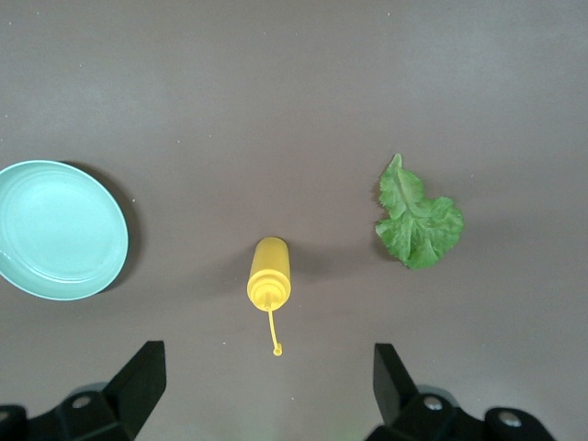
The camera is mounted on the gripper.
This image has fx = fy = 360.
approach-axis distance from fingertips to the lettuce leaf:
35.0 centimetres
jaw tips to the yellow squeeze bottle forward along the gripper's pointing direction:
20.9 centimetres
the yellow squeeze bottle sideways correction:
1.6 centimetres left
